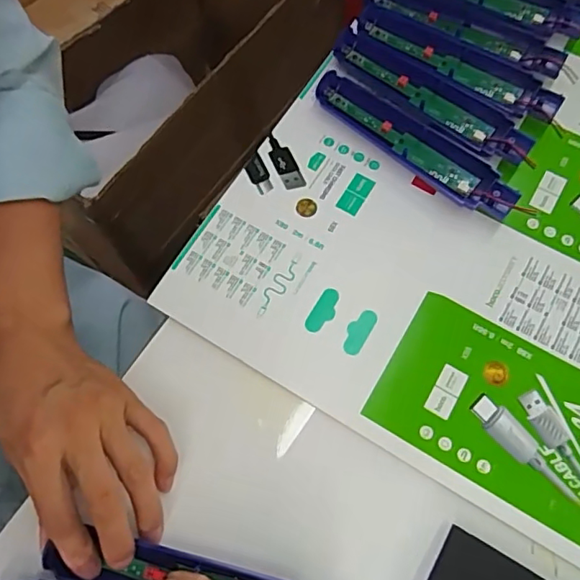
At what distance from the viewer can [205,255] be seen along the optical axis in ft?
1.273

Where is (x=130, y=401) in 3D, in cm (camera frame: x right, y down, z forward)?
(-10.1, 7.1, 34.0)

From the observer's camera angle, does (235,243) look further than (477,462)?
Yes

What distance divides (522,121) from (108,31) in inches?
46.56

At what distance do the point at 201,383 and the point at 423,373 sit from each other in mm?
151

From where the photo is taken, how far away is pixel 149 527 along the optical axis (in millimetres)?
325

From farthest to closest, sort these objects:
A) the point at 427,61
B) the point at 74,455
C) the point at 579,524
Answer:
the point at 427,61
the point at 579,524
the point at 74,455

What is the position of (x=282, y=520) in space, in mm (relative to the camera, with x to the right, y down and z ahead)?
(-5, 147, 343)

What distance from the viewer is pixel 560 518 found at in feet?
1.096

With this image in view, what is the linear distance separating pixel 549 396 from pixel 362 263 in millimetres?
154

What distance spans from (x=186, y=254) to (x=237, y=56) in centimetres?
50.4

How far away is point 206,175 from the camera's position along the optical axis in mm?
791

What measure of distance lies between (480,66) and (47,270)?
36.9 centimetres

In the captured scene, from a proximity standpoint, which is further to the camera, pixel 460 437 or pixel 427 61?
pixel 427 61

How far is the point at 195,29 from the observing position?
1224 mm

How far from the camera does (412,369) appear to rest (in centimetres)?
36.6

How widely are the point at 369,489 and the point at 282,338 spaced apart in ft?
0.371

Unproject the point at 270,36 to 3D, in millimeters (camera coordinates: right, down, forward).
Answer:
(-29, -377, 798)

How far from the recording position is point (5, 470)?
38.0 cm

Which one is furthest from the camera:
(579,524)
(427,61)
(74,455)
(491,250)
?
(427,61)

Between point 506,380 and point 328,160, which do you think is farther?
point 328,160

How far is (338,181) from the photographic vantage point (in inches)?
16.21

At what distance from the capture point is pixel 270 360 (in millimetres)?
366
